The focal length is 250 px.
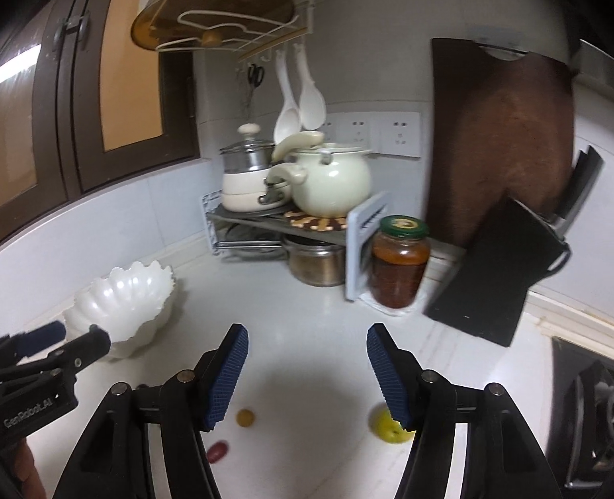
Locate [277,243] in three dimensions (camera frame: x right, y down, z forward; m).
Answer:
(-0.064, -0.014, 0.528)

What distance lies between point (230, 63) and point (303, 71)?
0.964 ft

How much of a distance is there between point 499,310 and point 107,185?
0.842m

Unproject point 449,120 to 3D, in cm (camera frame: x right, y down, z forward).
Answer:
(24.1, -22.4, 32.5)

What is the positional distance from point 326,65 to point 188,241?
0.560 meters

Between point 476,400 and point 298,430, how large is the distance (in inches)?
9.32

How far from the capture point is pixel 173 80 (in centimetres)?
48.1

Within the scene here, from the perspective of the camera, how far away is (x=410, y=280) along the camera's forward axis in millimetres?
370

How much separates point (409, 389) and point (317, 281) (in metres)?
0.411

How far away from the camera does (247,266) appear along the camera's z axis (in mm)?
573

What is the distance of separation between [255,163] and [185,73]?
1.317 ft

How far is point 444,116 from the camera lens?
0.327 metres

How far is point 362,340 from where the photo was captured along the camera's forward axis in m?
0.349

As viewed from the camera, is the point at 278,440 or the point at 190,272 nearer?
the point at 278,440

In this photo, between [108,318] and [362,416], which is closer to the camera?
[362,416]

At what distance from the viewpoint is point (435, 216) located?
414 mm

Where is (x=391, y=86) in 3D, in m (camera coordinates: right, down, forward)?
(0.163, -0.320, 0.380)

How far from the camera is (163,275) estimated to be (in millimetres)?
449

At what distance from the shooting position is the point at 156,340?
35.3cm

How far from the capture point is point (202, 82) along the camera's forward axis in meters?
0.505

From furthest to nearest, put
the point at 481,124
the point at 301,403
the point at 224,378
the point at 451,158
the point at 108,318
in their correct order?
the point at 108,318 > the point at 451,158 > the point at 481,124 > the point at 301,403 > the point at 224,378

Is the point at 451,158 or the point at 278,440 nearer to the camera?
the point at 278,440

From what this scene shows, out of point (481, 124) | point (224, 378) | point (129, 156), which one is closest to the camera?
point (224, 378)
